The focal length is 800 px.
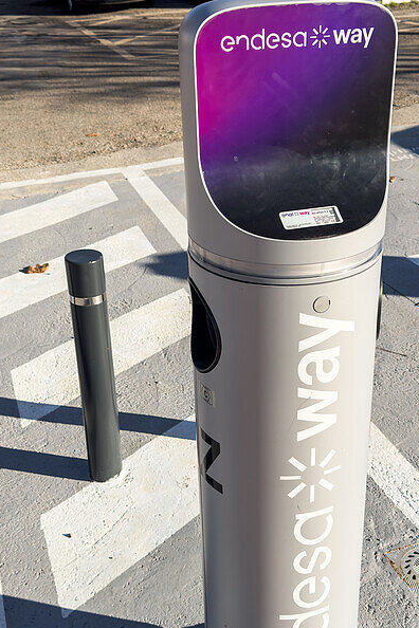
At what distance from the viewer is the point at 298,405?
76.3 inches

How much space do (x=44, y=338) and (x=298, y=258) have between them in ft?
11.8

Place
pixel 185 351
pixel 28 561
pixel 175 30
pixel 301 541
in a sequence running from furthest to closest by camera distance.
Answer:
pixel 175 30 > pixel 185 351 > pixel 28 561 > pixel 301 541

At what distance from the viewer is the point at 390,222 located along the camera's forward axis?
6573mm

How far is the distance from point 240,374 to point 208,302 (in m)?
0.19

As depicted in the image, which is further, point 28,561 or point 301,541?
point 28,561

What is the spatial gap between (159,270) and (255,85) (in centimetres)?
423

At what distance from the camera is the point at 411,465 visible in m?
3.84

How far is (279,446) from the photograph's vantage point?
198cm

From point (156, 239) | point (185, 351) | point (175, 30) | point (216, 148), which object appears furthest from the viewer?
point (175, 30)

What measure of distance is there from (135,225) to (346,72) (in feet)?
16.6

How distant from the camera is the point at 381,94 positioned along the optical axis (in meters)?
1.83

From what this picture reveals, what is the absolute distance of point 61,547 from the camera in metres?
3.51

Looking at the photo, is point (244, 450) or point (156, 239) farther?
point (156, 239)

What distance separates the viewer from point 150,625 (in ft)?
10.1

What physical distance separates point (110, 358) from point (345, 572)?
5.54 feet

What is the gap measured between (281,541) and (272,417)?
0.38 meters

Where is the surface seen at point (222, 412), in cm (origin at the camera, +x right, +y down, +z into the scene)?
(3, 25, 204)

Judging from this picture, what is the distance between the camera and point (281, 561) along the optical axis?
2135 mm

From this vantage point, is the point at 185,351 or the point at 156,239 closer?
the point at 185,351

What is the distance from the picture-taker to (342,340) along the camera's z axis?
1.93 m

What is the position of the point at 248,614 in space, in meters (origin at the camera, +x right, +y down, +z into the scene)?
(0.11, 0.85, 2.26)

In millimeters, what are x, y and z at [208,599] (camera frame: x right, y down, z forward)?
(0, 867, 2424)
